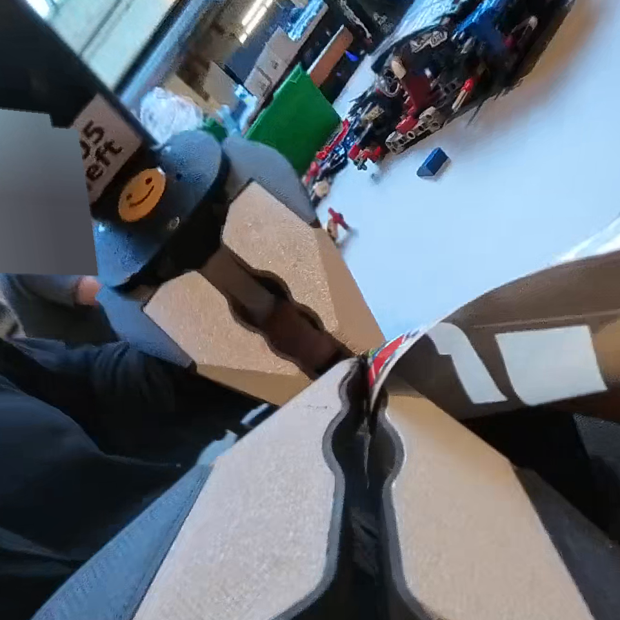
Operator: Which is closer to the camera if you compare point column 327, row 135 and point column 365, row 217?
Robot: point column 365, row 217
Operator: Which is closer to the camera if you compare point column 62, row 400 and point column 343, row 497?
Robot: point column 343, row 497
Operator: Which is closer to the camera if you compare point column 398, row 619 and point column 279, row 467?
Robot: point column 398, row 619
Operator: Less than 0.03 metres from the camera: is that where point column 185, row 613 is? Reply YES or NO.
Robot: NO
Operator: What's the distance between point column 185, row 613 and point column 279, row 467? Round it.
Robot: around 0.03 metres
